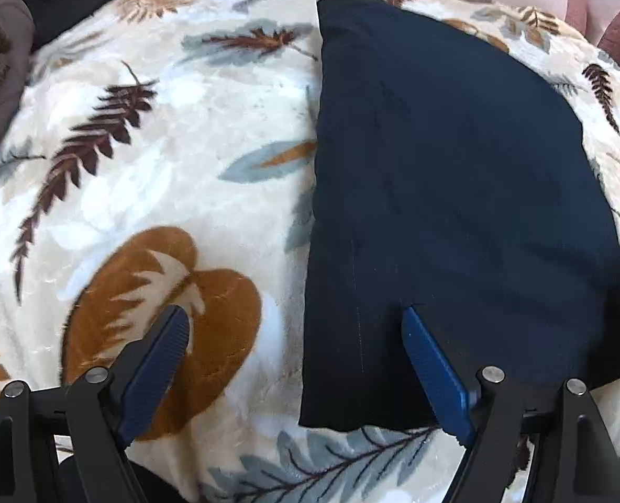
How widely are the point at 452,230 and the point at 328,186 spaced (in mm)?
66

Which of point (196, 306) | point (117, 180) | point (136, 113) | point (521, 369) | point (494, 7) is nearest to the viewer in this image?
point (521, 369)

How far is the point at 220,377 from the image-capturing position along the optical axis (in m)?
0.150

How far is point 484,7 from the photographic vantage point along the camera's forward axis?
38.7 cm

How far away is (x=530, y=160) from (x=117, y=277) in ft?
0.823

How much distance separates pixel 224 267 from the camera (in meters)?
0.173

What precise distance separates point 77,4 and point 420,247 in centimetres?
58.7

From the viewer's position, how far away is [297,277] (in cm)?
17.7

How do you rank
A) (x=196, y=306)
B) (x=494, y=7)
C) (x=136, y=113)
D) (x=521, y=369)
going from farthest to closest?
(x=494, y=7), (x=136, y=113), (x=196, y=306), (x=521, y=369)

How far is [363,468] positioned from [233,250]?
0.140m

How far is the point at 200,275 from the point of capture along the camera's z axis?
169mm

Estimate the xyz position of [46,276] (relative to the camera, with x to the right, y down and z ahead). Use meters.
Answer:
(-0.167, 0.020, 0.155)

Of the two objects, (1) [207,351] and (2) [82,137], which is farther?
(2) [82,137]

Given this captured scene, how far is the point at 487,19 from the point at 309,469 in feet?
2.104

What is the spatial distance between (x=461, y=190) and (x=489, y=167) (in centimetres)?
2.7

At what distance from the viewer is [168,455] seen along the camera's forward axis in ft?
0.438

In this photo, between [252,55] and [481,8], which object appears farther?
[481,8]

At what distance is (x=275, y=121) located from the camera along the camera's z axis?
0.228 metres

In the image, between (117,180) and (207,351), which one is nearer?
(207,351)

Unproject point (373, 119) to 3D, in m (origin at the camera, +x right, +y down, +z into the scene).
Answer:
(0.036, -0.074, 0.169)

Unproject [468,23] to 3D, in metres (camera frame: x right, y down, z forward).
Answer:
(0.259, -0.353, 0.372)

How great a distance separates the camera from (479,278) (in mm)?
131

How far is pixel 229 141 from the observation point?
0.211m
